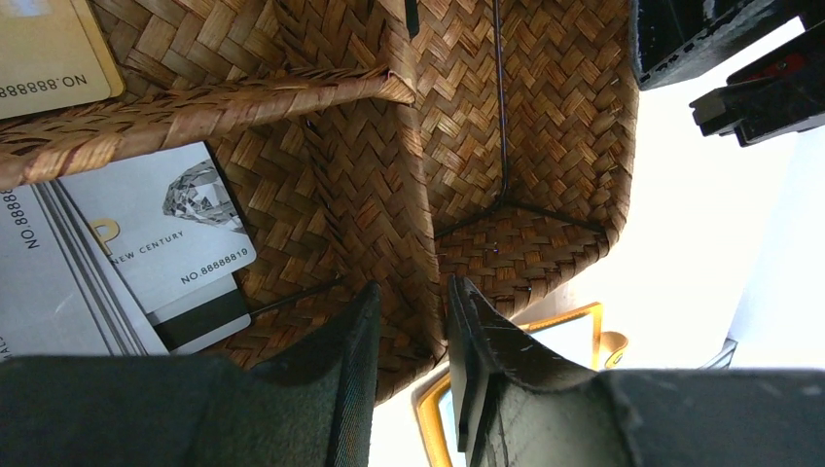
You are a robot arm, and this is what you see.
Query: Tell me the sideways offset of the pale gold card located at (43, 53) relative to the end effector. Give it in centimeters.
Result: Left: 10.4 cm
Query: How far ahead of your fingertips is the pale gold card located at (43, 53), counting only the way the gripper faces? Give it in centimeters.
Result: 3.1 cm
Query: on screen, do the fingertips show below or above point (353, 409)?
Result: Above
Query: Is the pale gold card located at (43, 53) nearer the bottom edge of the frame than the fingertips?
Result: No
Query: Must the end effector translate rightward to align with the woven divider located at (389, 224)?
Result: No
